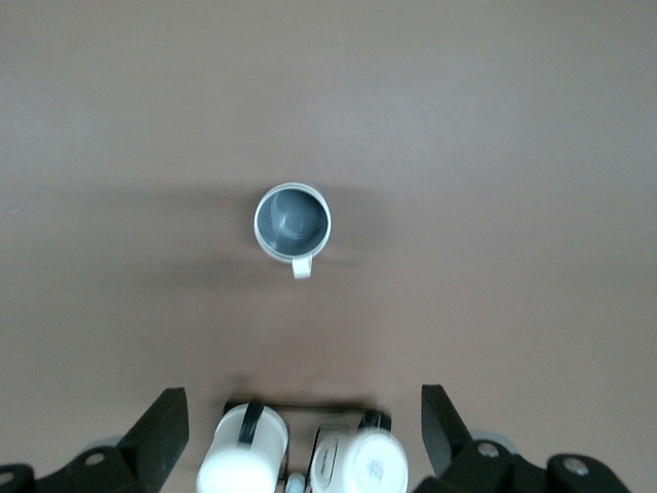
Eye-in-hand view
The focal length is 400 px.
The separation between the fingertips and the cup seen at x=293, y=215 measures 35 cm.
